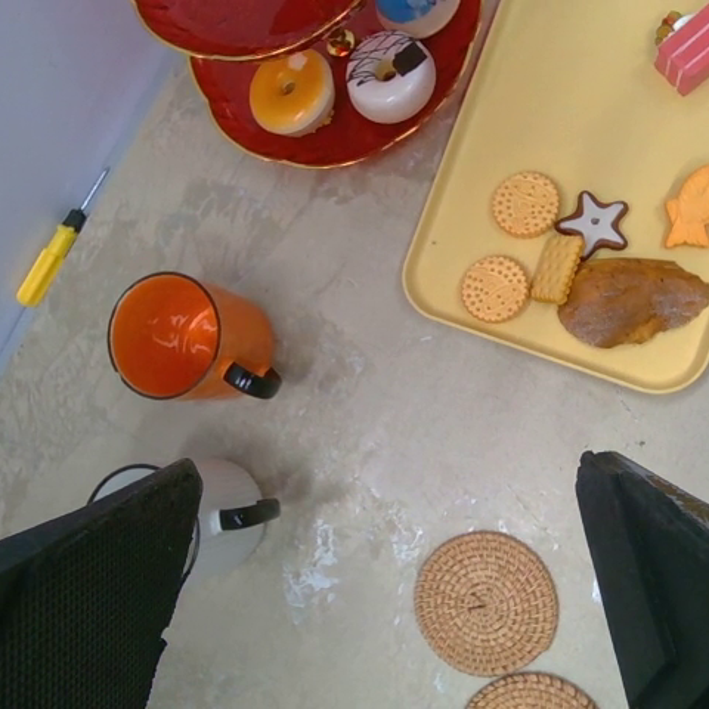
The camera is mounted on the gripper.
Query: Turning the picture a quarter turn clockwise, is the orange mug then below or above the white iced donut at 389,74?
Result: above
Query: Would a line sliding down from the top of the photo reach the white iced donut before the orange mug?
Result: yes
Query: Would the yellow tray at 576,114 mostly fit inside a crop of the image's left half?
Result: no
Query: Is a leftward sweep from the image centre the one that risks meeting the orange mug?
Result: yes
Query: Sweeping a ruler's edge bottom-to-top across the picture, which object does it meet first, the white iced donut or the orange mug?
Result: the orange mug
